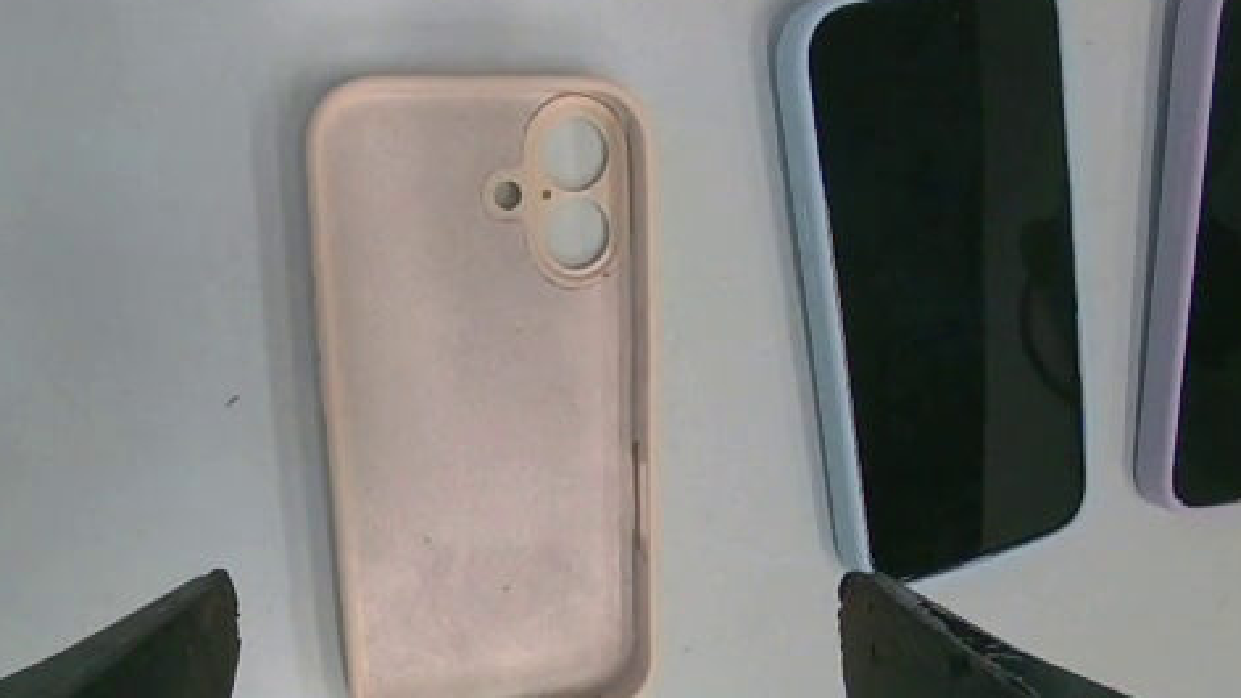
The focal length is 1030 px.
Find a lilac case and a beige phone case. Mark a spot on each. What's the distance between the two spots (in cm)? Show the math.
Lilac case: pixel (1202, 3), depth ≈ 26.5 cm
Beige phone case: pixel (488, 367), depth ≈ 24.1 cm
Offset in the image plane ≈ 20.8 cm
Depth offset = 26.5 - 24.1 = 2.4 cm
Total distance = √(offset in the image plane² + depth offset²) = √(20.8² + 2.4²) = 20.9 cm
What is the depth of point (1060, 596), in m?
0.31
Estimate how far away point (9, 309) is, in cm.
20.9
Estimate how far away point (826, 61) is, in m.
0.23
